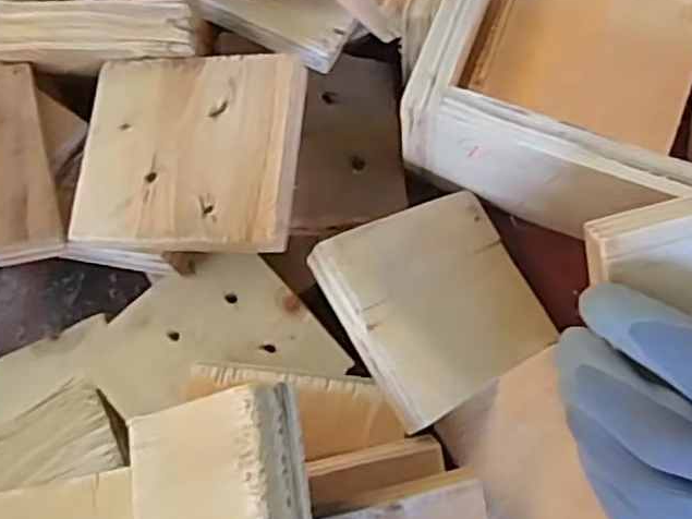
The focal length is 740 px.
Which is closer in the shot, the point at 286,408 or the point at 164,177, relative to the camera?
the point at 286,408

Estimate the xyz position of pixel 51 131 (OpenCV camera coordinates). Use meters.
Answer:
(-0.136, -0.060, 0.350)

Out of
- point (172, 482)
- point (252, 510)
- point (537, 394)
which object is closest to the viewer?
point (252, 510)

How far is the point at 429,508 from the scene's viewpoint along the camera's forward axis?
0.911 feet

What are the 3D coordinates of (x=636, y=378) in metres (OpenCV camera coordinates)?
(0.102, 0.042, 0.255)

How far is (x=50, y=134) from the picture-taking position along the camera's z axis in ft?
1.148

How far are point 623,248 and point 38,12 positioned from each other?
25.6cm

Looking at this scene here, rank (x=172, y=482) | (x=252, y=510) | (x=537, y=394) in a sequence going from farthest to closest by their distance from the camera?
(x=537, y=394) → (x=172, y=482) → (x=252, y=510)

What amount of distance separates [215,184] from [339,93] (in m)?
0.091

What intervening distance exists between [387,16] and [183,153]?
0.355 ft

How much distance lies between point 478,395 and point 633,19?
6.96 inches

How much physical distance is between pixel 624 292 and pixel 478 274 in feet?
0.305

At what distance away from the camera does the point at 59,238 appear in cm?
31.6

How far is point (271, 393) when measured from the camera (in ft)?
0.799

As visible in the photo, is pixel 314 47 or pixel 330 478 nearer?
pixel 330 478

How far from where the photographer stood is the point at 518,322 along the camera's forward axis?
0.333 m

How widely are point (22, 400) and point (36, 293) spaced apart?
0.060 metres

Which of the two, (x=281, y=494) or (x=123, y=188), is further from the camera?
(x=123, y=188)

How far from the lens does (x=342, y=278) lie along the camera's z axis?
0.301 metres

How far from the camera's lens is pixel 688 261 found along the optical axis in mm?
256

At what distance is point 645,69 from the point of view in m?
0.305

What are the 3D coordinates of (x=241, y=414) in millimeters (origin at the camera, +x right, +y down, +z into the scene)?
(-33, 49, 239)

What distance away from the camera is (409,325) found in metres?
0.304
